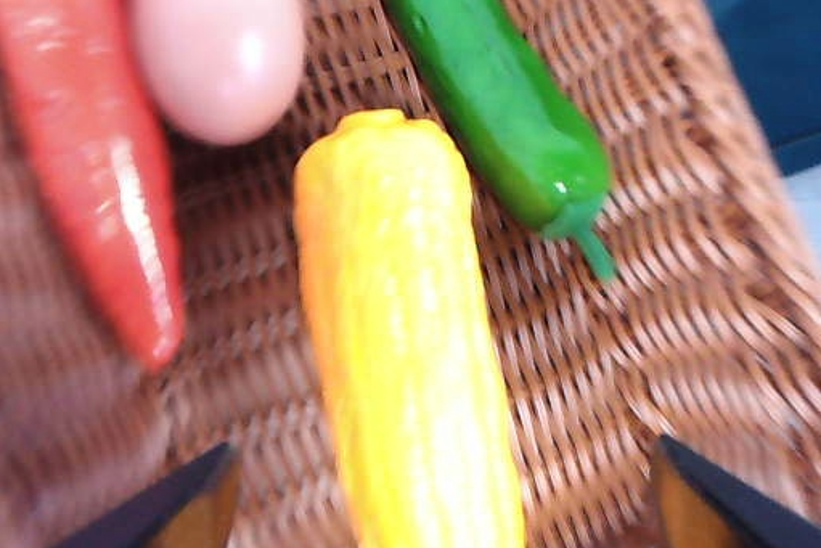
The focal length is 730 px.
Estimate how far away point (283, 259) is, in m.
0.209
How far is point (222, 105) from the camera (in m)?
0.185
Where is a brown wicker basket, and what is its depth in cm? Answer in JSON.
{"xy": [715, 346], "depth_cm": 19.5}
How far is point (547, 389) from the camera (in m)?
0.217
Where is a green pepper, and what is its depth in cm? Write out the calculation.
Pixel: (522, 134)
Opposite edges: (443, 114), (534, 51)
Size in pixels = √((534 - 443)² + (114 - 51)²) = 111 px
Actual size ≈ 3.0 cm
Depth = focal length · actual size / size in pixels = 730 · 3.0 / 111 = 19.7 cm
